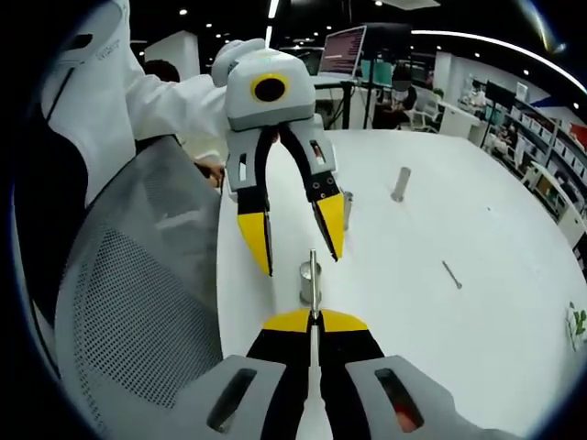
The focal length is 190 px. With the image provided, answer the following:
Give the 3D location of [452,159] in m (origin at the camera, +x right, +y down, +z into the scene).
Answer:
(0.509, -0.226, 0.505)

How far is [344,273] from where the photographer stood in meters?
0.235

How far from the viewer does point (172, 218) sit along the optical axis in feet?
0.820

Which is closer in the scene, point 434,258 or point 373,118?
point 434,258

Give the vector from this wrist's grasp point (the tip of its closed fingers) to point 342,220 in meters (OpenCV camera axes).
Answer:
(0.023, -0.064, 0.018)

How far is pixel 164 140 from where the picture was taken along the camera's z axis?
0.783ft

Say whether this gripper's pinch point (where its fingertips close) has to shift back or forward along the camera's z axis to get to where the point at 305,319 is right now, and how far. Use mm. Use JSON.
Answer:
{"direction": "back", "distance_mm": 31}

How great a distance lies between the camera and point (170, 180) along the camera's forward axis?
0.253 m

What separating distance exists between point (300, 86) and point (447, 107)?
3.641m

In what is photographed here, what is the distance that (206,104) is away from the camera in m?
0.195

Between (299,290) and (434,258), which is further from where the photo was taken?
(434,258)

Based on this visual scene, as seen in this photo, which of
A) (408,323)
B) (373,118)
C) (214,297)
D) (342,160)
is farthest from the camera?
(373,118)

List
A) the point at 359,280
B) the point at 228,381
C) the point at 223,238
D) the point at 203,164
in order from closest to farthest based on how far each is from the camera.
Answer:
1. the point at 228,381
2. the point at 359,280
3. the point at 223,238
4. the point at 203,164

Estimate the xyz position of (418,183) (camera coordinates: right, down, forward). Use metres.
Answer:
(0.254, -0.091, 0.380)

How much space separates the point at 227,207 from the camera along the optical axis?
0.330 meters

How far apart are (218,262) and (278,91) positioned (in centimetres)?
22.3

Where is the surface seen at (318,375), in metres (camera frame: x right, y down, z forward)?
(0.012, 0.150, 0.149)

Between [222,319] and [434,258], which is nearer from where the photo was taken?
[222,319]

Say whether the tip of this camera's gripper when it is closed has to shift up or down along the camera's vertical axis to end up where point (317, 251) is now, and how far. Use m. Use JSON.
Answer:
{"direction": "up", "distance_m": 0.024}

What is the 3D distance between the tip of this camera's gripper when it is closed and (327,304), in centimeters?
8.8

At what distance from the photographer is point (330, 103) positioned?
1.898m

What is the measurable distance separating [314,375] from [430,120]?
12.769 ft

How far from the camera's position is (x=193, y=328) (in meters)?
0.180

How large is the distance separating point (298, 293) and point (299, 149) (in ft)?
0.515

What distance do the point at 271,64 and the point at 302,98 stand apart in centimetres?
4.0

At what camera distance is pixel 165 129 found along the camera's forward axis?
0.675 feet

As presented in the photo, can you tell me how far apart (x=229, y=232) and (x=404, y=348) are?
288mm
